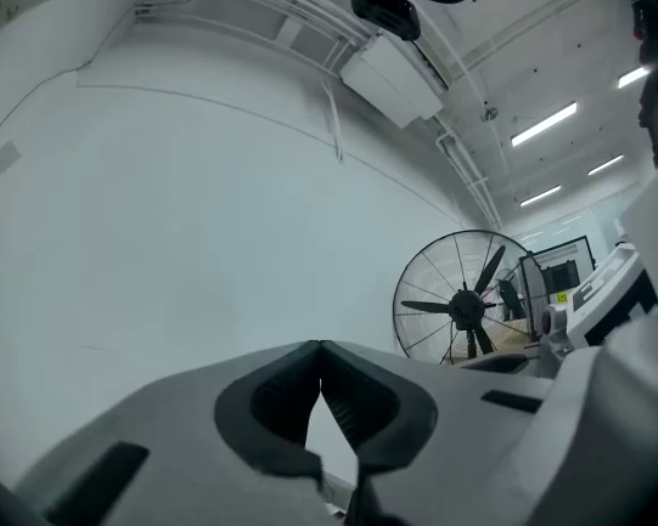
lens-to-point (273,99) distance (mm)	925
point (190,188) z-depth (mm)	544
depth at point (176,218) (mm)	500
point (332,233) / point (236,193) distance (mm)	484
